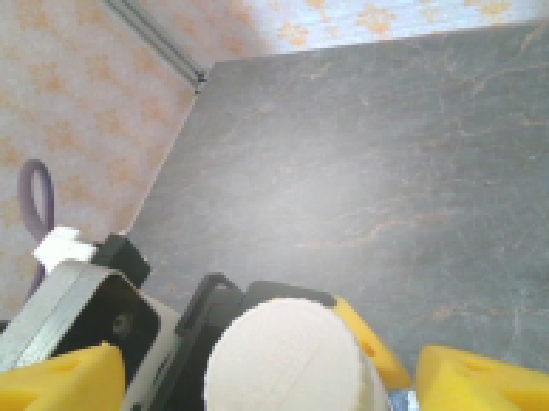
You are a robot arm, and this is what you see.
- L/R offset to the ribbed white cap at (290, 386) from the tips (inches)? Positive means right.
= +0.2
